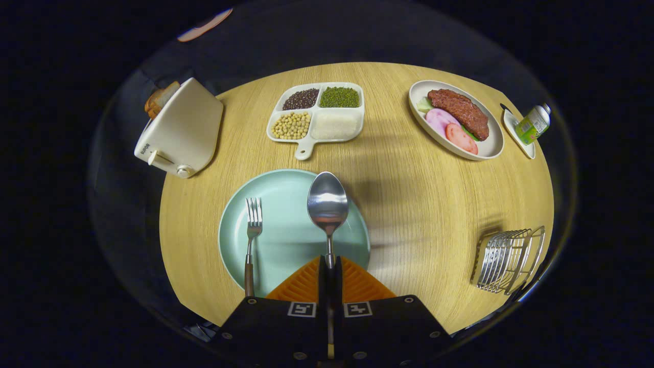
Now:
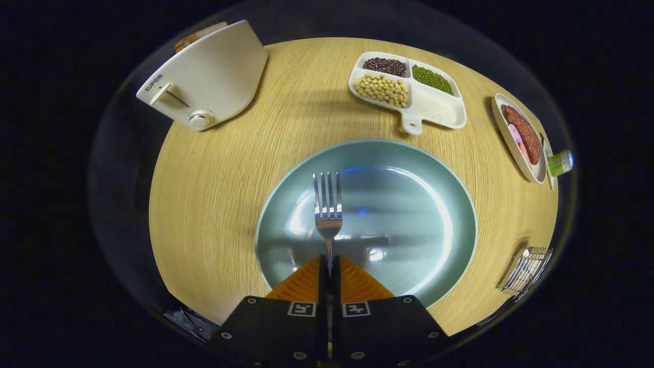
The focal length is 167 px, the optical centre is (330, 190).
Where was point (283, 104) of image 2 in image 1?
[232, 153]
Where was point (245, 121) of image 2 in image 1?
[213, 169]
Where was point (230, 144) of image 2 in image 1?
[206, 186]
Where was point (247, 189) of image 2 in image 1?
[218, 214]
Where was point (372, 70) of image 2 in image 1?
[286, 110]
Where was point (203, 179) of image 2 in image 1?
[194, 211]
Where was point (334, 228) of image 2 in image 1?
[259, 232]
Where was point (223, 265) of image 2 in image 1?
[211, 268]
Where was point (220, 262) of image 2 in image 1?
[209, 266]
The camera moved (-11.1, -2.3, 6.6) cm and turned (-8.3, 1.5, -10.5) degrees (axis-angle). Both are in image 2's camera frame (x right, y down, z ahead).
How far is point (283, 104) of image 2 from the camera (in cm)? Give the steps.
In image 1: (232, 153)
Lens distortion: too large to triangulate
Depth ~ 19.0 cm
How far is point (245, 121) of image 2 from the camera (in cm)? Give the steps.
In image 1: (213, 169)
Lens distortion: too large to triangulate
Depth ~ 19.2 cm
